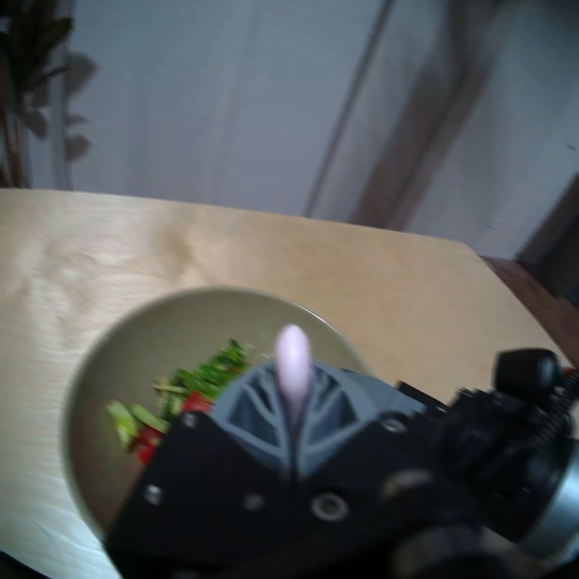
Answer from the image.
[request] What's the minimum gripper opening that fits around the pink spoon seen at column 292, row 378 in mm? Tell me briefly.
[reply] Looks like 13 millimetres.
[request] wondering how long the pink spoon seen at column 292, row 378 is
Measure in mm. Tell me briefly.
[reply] Looks like 37 millimetres.
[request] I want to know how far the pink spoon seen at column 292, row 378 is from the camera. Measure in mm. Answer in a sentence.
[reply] It's about 105 millimetres away.
